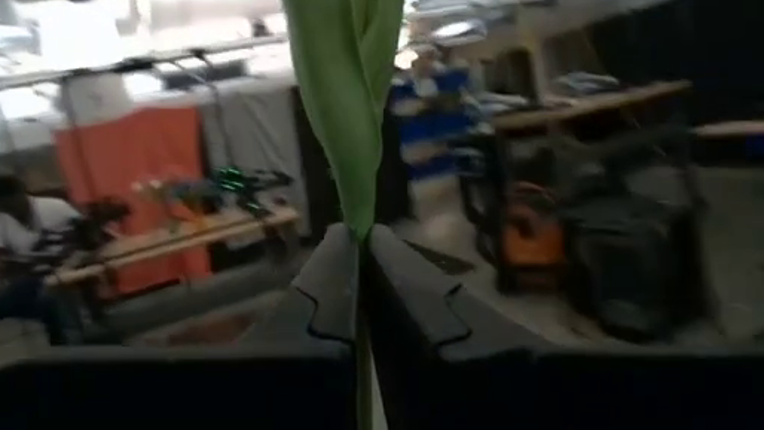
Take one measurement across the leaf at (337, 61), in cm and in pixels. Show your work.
True span ≈ 1.4 cm
Endpoints: (296, 71), (360, 56)
Span in the image = sqrt((360 - 296)^2 + (71 - 56)^2) = 66 px
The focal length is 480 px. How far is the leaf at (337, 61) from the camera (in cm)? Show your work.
Distance from the camera = focal length * true span / span in the image = 480 * 1.4 / 66 = 10.2 cm
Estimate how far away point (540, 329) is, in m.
2.402
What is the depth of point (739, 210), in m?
3.253
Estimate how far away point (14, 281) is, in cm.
260.3
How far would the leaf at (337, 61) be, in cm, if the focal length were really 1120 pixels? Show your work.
Distance from the camera = focal length * true span / span in the image = 1120 * 1.4 / 66 = 23.8 cm
